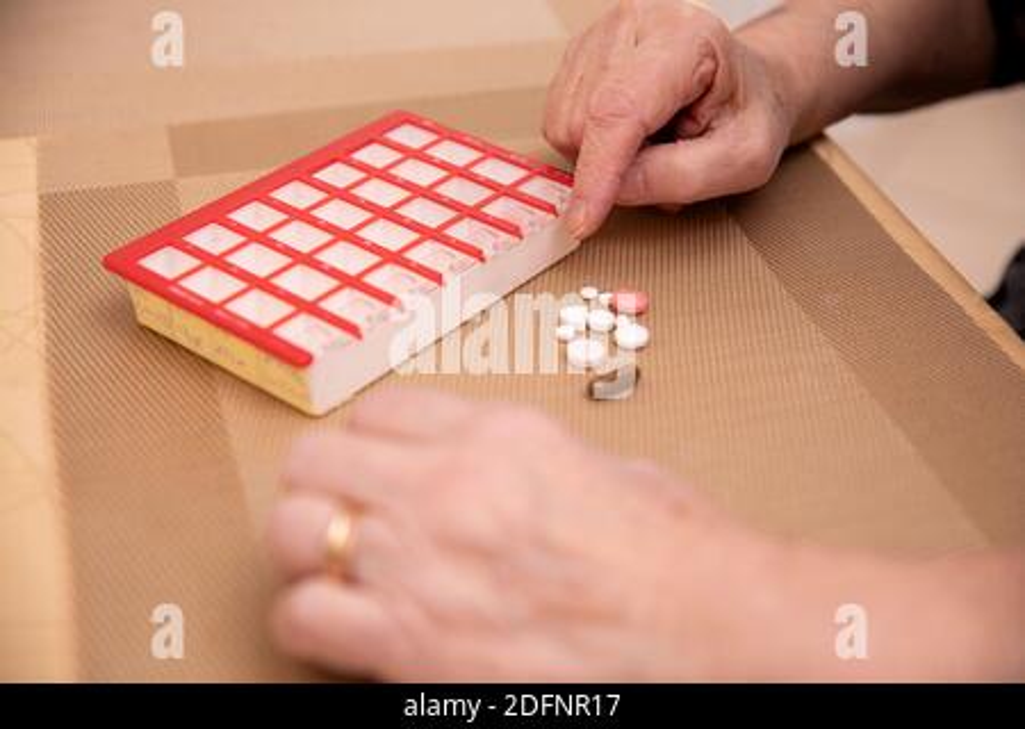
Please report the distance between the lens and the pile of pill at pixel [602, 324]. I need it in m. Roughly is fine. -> about 0.69 meters
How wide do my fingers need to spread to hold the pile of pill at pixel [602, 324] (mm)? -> about 36 millimeters
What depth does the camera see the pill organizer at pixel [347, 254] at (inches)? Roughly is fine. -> about 27 inches
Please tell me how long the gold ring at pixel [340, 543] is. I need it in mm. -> about 22 millimeters
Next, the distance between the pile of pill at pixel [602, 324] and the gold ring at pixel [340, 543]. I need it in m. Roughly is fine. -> about 0.18 meters
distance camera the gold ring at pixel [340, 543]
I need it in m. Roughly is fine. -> about 0.55 meters
